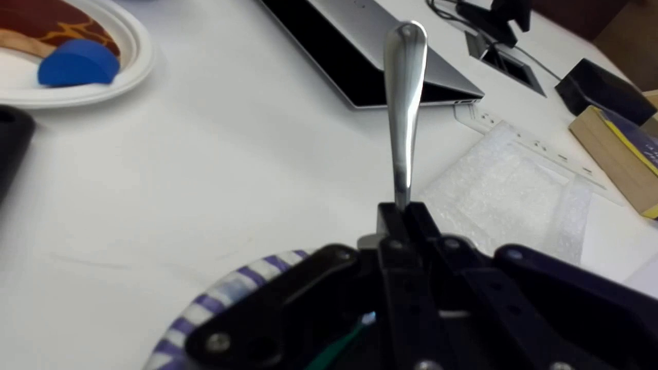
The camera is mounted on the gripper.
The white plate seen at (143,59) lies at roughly 9.9 inches from the camera.
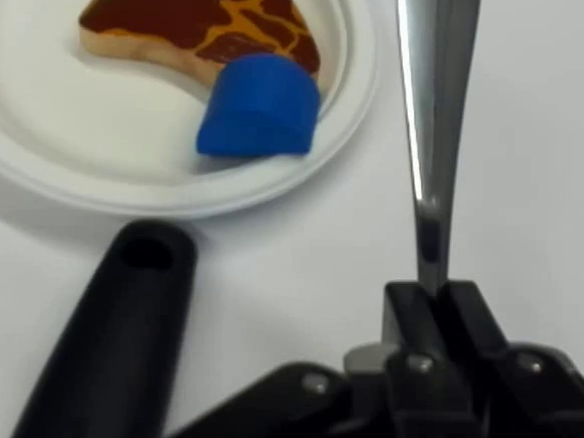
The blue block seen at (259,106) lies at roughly 8.8 inches from the camera.
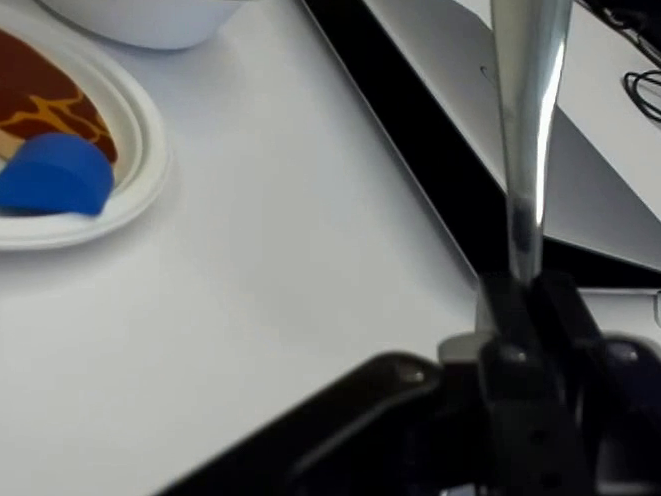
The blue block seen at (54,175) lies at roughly 10.0 inches from the camera.
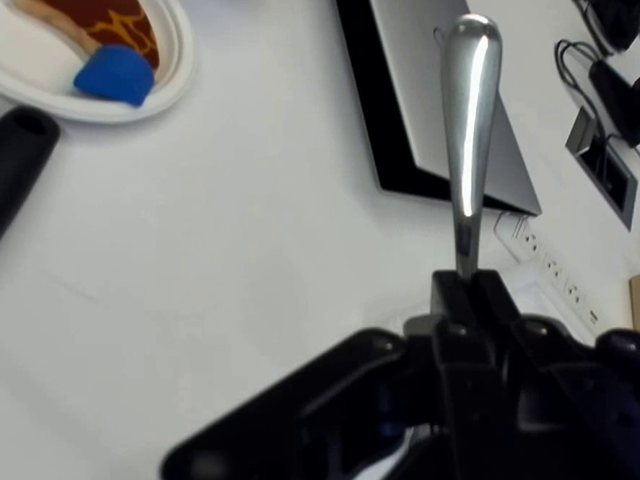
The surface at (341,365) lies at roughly 4.4 inches from the camera.
